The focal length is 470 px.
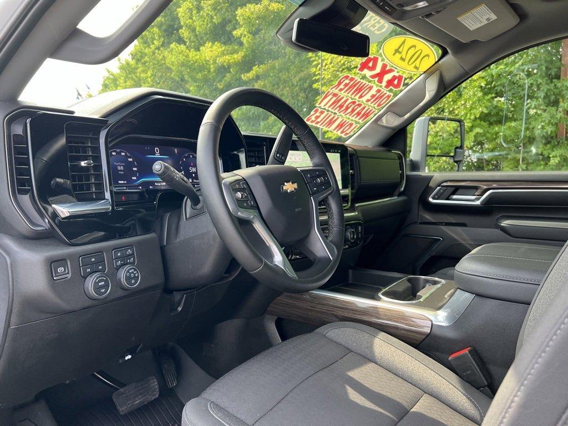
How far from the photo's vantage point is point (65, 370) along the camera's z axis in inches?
50.1

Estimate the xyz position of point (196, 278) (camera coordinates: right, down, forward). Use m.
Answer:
(-0.24, 0.18, 1.28)

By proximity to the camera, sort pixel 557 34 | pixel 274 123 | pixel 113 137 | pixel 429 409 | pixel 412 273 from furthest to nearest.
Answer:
1. pixel 412 273
2. pixel 557 34
3. pixel 274 123
4. pixel 113 137
5. pixel 429 409

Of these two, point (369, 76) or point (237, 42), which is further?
point (369, 76)

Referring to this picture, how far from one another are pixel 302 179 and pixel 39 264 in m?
0.68

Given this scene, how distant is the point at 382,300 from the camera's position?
1.72 meters

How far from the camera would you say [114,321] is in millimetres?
1263

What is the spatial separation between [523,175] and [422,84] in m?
0.70

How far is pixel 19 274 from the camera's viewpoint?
3.45ft

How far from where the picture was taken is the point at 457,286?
1599mm

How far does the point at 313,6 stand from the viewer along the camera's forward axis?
176cm

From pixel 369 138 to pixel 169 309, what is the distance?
1665 millimetres

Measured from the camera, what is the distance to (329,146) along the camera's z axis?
2.12 metres

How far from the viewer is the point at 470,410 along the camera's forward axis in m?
1.08

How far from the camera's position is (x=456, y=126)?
2.61m

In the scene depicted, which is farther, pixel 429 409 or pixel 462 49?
pixel 462 49

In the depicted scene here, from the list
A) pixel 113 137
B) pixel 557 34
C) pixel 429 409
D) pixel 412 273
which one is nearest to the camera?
pixel 429 409

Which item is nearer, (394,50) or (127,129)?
(127,129)

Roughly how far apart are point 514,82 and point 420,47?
1.64 ft

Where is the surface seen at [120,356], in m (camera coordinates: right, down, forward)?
(-0.52, 0.46, 1.52)

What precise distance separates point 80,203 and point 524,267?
4.22ft

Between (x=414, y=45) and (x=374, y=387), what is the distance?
184cm

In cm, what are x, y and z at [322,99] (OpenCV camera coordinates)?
(19, -56, 233)
